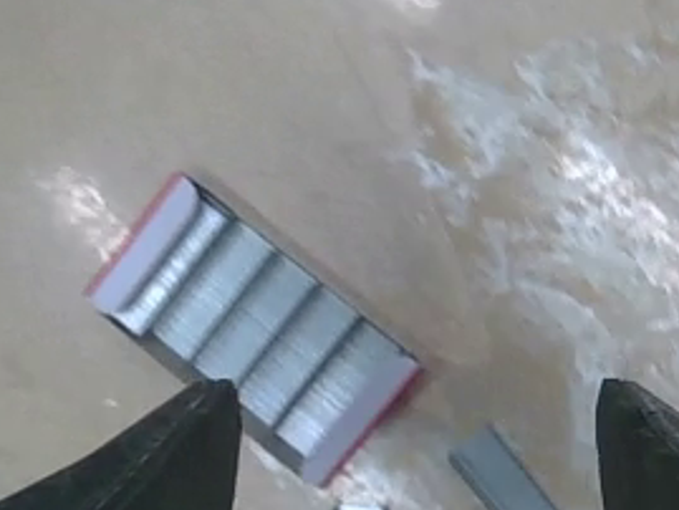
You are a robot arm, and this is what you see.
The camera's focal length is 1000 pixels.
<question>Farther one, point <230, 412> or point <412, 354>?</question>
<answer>Point <412, 354></answer>
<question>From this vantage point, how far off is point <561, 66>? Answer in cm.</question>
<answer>Approx. 23.3 centimeters</answer>
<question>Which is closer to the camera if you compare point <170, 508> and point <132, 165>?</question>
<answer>Point <170, 508></answer>
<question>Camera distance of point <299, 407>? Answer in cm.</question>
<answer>Approx. 24.4 centimeters</answer>
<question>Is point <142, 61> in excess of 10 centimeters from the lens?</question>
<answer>Yes</answer>
